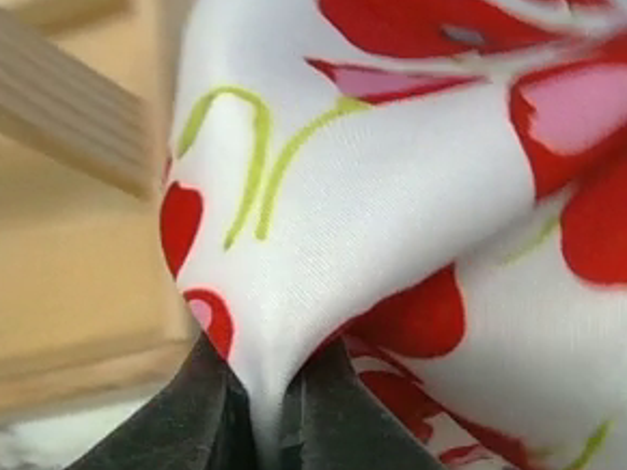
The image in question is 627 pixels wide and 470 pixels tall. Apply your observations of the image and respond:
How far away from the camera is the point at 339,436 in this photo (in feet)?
0.29

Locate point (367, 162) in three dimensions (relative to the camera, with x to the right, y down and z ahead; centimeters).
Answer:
(0.7, -1.0, 12.9)

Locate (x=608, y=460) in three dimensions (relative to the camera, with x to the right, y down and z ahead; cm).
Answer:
(4.6, 3.5, 14.6)

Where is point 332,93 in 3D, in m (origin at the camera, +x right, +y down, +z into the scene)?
(0.003, -0.021, 0.138)

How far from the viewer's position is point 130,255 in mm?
512

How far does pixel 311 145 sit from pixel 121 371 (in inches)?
13.21

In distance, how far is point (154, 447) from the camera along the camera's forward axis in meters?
0.09

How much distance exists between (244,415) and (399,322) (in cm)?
4.3

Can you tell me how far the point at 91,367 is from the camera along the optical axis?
1.478 ft

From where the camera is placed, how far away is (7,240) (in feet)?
1.78

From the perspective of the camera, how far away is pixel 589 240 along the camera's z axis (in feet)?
0.47

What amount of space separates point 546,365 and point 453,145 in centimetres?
3.7

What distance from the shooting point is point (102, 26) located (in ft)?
1.80

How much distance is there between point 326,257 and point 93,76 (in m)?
0.34

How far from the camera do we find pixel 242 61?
0.14 metres

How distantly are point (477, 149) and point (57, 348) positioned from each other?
425 millimetres

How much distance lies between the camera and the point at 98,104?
0.43 meters

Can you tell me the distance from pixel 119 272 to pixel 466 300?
15.55 inches
